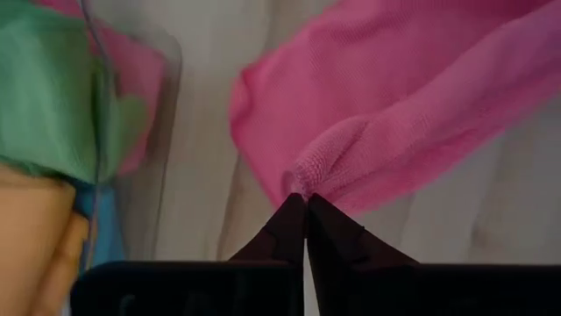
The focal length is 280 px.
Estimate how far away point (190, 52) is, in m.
0.227
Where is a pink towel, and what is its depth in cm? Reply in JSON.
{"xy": [404, 77], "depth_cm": 19.6}
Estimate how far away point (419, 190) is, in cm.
20.8
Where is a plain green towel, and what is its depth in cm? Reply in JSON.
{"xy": [49, 65], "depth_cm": 14.4}
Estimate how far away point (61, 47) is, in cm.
14.8
